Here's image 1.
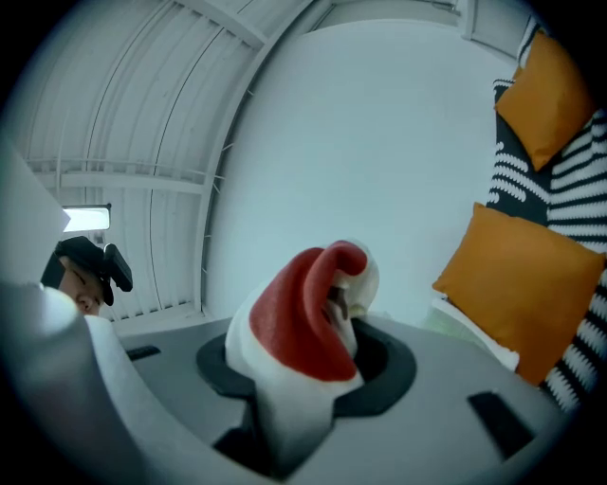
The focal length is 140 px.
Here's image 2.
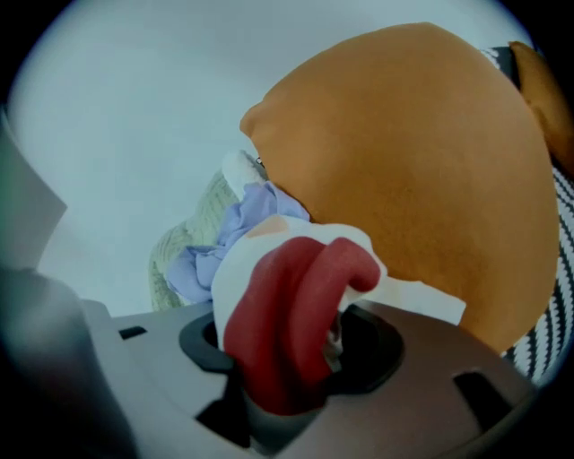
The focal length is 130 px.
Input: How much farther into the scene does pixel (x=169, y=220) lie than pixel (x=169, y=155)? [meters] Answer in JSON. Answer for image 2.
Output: {"result_m": 0.095}
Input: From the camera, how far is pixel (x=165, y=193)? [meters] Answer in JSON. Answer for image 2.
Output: {"result_m": 0.326}
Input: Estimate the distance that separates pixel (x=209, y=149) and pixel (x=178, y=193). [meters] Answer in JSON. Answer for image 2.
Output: {"result_m": 0.163}
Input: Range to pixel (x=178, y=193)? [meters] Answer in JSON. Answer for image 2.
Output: {"result_m": 0.330}
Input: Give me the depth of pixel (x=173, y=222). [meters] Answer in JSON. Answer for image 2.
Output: {"result_m": 0.380}
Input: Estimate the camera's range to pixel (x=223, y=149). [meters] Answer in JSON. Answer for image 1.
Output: {"result_m": 1.178}
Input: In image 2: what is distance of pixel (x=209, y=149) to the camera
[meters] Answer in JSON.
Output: {"result_m": 0.285}
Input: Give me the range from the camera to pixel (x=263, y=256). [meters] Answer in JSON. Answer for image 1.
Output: {"result_m": 1.030}
